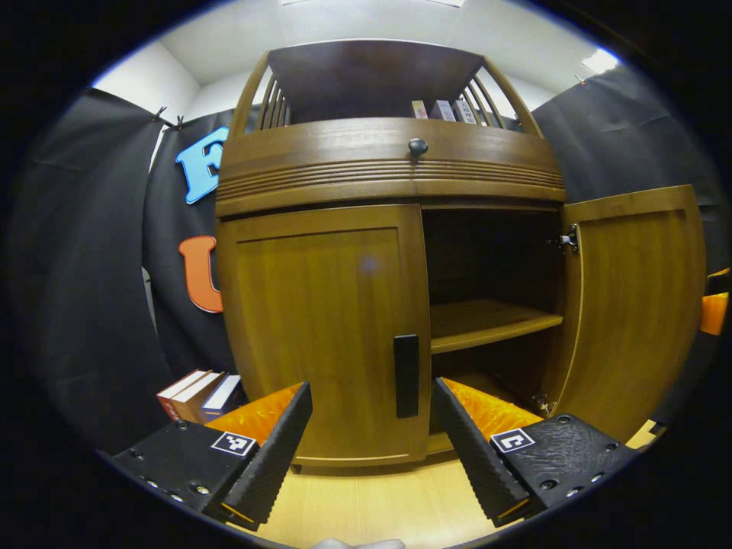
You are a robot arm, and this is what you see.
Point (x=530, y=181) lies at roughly 277 mm from the camera.
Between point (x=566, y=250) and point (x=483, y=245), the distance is 317 mm.
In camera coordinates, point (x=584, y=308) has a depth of 260 mm.
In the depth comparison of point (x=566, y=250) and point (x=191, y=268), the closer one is point (x=566, y=250).
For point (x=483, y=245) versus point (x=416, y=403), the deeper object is point (x=483, y=245).
